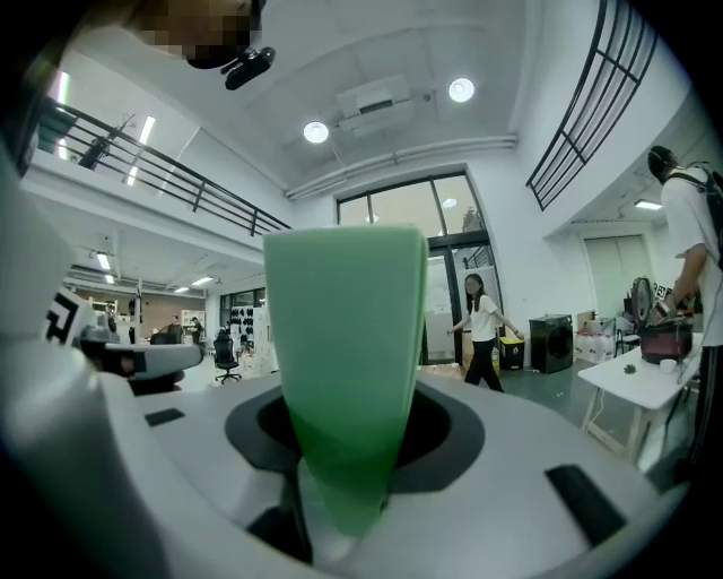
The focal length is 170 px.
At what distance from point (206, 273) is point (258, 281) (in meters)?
1.530

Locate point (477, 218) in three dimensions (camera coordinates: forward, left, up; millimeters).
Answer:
(3059, -2465, 1417)

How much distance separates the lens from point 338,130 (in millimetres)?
3218

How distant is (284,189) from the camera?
4.046 m

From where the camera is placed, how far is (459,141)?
102.79 inches

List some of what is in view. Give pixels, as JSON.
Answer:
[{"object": "folder", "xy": [346, 338]}]

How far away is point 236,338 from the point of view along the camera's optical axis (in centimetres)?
474.9

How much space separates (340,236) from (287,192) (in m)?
5.113

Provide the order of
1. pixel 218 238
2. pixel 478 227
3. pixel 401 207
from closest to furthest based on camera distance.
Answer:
pixel 218 238, pixel 478 227, pixel 401 207

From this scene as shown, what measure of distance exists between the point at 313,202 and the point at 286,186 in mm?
880

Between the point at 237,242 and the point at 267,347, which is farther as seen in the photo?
the point at 267,347

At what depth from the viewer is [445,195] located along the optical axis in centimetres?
337.1

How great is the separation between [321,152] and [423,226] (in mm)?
3363

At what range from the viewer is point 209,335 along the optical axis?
5669mm

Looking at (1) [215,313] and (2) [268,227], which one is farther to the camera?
(1) [215,313]

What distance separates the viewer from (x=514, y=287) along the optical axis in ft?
7.986

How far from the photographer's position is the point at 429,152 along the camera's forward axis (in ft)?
9.828

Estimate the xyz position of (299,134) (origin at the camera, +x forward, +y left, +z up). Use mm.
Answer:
(3204, 1478, 3697)
